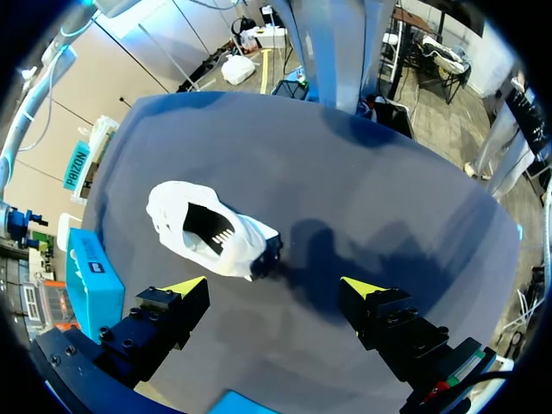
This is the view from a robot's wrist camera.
Q: Which has more distance from the camera: the spot at pixel column 397, row 113 or the spot at pixel column 304, row 258? Tell me briefly.
A: It would be the spot at pixel column 397, row 113.
Q: the camera and the spot at pixel column 235, row 117 more than 20 centimetres apart? True or false?
A: true
Q: Depth of the spot at pixel column 294, row 57 from the viewer? Tell me briefly.
A: Close to 142.9 centimetres.
Q: Work out whether the spot at pixel column 263, row 267 or the spot at pixel column 134, row 226 is the more distant one. Tell me briefly.
A: That would be the spot at pixel column 134, row 226.
Q: Where along the depth axis is the spot at pixel column 254, row 191, counting from the camera? Tell me briefly.
A: Roughly 32.5 centimetres.
